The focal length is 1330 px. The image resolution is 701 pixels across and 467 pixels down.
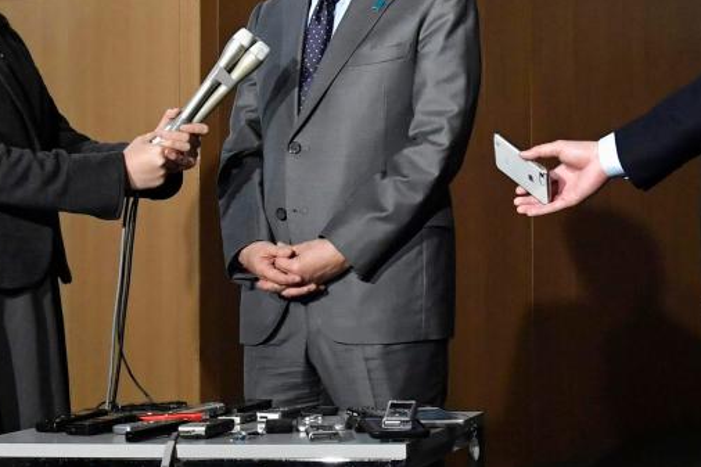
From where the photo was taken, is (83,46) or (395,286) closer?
(395,286)

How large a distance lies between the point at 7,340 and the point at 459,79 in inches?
35.0

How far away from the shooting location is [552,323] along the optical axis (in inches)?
228

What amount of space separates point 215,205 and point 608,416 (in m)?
3.08

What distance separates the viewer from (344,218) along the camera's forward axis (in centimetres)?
225

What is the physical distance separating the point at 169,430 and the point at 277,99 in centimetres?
84

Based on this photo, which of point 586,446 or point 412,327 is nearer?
point 412,327

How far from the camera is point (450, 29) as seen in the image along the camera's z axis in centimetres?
238

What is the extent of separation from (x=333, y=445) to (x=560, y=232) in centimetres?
438

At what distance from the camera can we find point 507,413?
541cm

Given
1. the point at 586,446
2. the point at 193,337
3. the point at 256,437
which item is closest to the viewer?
the point at 256,437

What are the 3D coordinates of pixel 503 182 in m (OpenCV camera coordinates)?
(0.63, -0.21, 5.40)

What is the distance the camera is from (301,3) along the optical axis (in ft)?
8.21

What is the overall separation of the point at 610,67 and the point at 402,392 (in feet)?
14.5

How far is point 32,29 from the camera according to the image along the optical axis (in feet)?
14.0

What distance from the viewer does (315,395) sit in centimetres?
231

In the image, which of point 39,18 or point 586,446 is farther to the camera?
point 586,446

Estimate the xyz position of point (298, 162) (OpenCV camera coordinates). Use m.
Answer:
(-0.09, -0.13, 2.36)

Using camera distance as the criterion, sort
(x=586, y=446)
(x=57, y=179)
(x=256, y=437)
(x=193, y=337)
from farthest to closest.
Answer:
(x=586, y=446)
(x=193, y=337)
(x=57, y=179)
(x=256, y=437)

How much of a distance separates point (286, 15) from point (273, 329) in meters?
0.62

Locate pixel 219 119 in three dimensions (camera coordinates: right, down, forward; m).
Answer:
(-0.39, -0.34, 3.97)

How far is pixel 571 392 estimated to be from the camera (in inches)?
235

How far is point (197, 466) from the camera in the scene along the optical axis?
1678 mm
